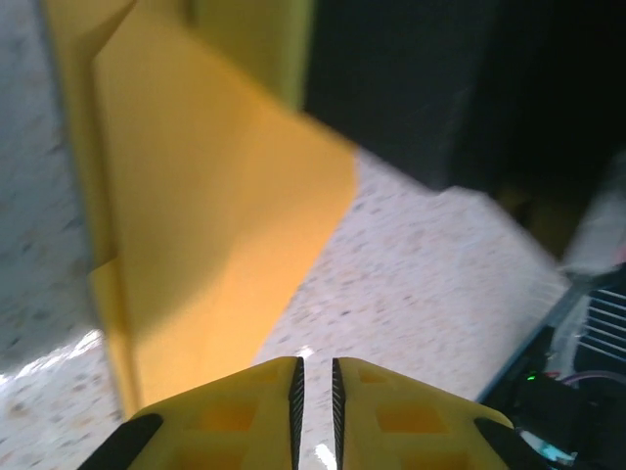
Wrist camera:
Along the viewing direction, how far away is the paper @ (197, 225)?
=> Estimated at 11.0 centimetres.
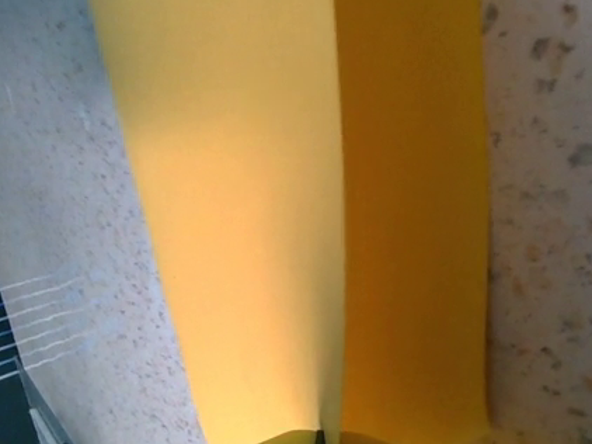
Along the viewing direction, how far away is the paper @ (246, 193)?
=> Estimated at 11.2 centimetres.
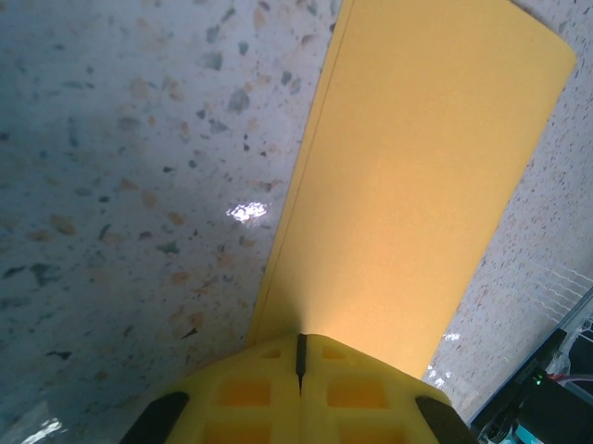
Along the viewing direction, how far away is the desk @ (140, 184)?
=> Estimated at 5.1 centimetres.
